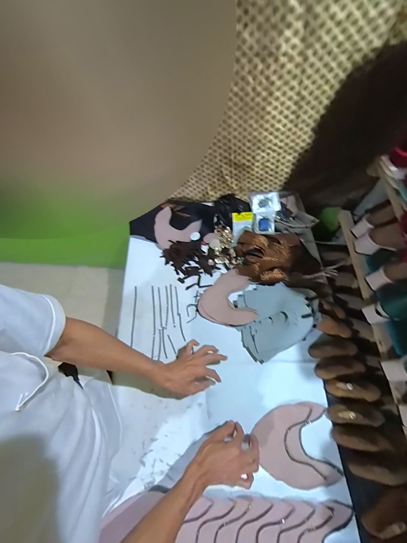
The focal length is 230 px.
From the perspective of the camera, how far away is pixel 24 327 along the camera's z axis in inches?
10.96

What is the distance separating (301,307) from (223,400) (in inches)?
12.98

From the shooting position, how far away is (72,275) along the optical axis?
4.752ft

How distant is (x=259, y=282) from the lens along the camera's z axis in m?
0.751

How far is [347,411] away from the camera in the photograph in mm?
558

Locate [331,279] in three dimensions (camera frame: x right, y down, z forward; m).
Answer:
(0.460, 0.029, 0.820)

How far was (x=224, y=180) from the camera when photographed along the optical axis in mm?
948

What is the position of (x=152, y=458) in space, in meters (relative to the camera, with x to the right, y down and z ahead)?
(-0.124, 0.454, 0.554)

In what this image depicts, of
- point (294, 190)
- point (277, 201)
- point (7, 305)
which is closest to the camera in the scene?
point (7, 305)

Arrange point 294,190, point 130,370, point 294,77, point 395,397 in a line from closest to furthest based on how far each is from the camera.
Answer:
1. point 130,370
2. point 395,397
3. point 294,77
4. point 294,190

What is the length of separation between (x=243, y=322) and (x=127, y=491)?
487mm

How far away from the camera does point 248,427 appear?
0.576 m

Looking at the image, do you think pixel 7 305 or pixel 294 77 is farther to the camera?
pixel 294 77

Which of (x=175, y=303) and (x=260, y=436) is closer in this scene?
(x=260, y=436)

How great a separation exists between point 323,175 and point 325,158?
0.081 metres

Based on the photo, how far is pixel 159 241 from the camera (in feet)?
2.722

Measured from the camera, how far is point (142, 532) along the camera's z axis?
0.354 meters

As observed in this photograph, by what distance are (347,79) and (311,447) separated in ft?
3.173

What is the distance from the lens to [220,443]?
49.1 cm

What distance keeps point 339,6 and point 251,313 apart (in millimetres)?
760

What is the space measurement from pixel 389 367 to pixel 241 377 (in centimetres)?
34.8

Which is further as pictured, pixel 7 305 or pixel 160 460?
pixel 160 460

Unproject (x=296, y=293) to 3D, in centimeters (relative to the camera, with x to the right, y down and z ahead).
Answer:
(27.8, 6.5, 68.4)
